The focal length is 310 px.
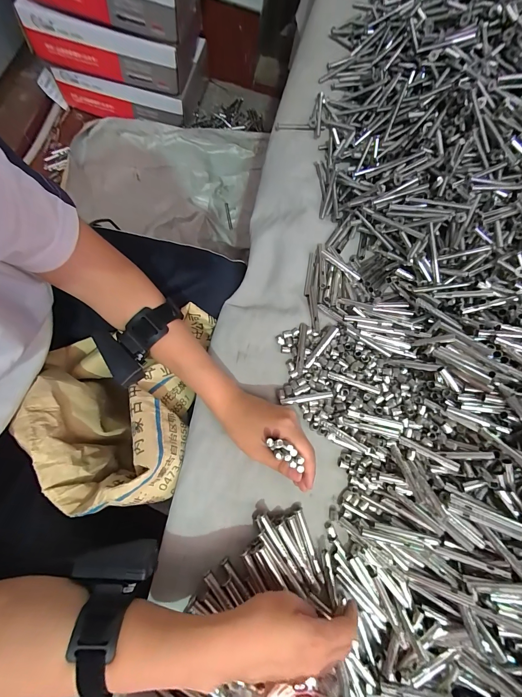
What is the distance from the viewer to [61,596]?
10.67 inches

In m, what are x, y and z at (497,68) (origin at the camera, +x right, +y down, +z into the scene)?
(0.343, -0.406, 0.447)

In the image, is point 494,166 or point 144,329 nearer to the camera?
point 144,329

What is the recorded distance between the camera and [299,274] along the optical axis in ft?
1.436

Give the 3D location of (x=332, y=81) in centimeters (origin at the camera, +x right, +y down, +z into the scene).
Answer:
(12.5, -47.1, 54.3)

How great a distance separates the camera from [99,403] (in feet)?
1.516

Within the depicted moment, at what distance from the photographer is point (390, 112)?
491 mm

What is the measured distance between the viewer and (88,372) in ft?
1.569

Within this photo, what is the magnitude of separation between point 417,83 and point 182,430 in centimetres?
62.6

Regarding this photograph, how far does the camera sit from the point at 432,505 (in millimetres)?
347

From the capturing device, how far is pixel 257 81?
42.17 inches

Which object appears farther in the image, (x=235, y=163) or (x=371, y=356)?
(x=235, y=163)

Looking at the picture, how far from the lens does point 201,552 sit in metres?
0.331

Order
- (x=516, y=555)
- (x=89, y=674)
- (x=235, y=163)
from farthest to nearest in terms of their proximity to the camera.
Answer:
(x=235, y=163)
(x=516, y=555)
(x=89, y=674)

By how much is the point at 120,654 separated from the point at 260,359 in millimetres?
298

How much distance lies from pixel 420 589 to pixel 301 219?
0.488m

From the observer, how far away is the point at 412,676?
0.996 ft

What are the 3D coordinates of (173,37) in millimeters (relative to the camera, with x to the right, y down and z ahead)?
(-213, -754, 747)

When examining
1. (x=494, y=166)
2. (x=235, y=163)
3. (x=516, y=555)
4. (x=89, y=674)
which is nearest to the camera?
(x=89, y=674)

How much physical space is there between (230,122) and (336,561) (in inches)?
47.94

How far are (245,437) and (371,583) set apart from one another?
0.214 metres

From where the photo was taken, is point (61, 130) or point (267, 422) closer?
point (267, 422)

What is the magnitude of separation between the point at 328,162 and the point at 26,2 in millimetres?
883
